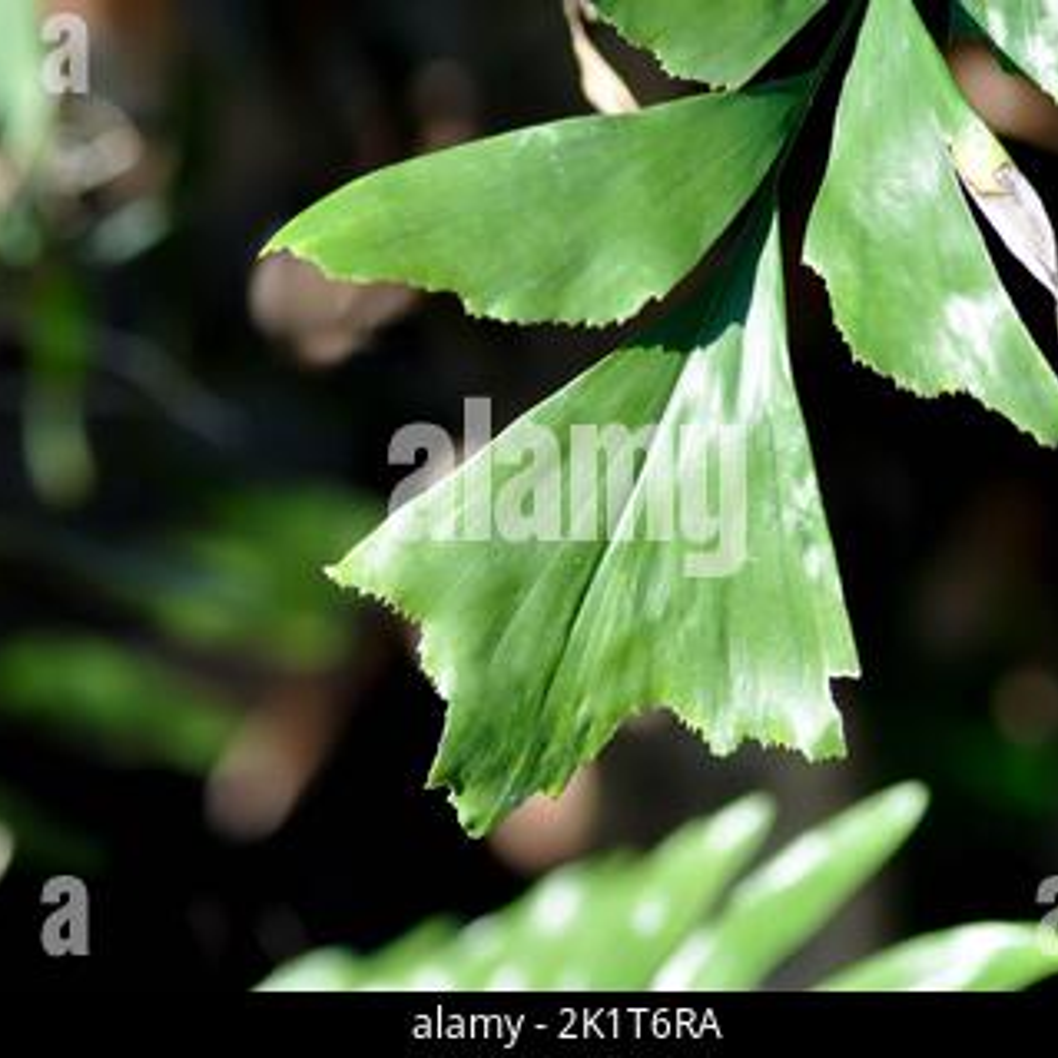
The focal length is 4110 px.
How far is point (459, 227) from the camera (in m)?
1.10
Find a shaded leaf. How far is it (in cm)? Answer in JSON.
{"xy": [631, 558], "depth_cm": 111.0}
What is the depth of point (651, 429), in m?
1.12
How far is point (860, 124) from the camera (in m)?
1.10
